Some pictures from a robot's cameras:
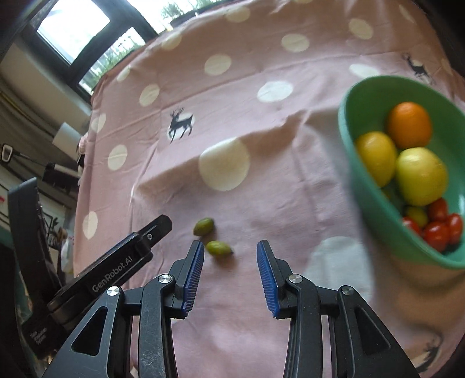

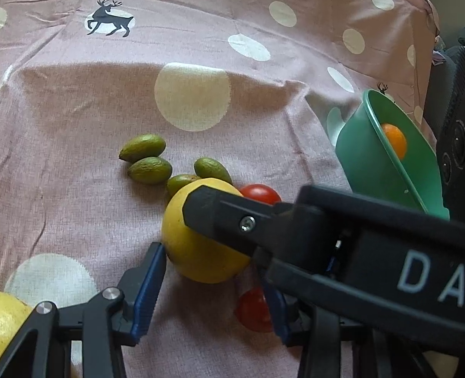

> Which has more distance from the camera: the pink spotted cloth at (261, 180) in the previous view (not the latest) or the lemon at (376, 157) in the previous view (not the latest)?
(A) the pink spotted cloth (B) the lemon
A
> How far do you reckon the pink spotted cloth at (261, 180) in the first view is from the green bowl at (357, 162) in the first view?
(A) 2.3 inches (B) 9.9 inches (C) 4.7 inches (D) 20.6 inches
C
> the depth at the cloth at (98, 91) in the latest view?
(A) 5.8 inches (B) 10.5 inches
A
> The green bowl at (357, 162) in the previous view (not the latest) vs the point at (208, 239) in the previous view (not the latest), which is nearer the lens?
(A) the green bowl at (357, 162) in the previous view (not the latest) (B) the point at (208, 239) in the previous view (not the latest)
A
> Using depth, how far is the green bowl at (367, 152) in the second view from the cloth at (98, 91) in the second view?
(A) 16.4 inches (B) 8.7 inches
B
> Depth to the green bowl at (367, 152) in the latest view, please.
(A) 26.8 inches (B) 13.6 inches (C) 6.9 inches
C
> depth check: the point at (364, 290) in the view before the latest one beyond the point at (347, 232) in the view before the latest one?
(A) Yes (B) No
B
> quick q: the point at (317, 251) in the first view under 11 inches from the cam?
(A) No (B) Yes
B
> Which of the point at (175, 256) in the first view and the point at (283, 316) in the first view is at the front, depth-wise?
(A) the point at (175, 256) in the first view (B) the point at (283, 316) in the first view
B
